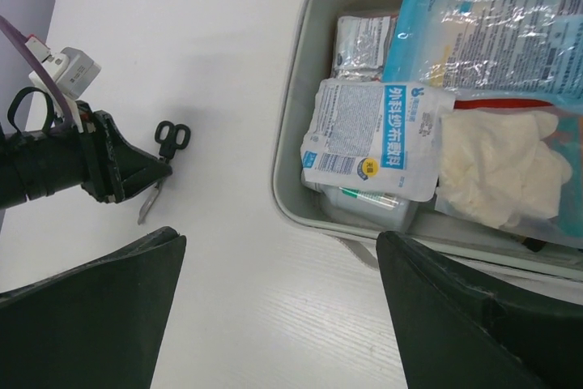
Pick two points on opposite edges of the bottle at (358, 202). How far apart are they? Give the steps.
Actual size ≈ 9.7 cm
Opposite edges: (305, 186), (412, 219)
Apparent size = √((412 - 305)² + (219 - 186)²) = 112 px
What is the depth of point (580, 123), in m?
0.224
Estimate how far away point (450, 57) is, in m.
0.269
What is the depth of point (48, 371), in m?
0.066
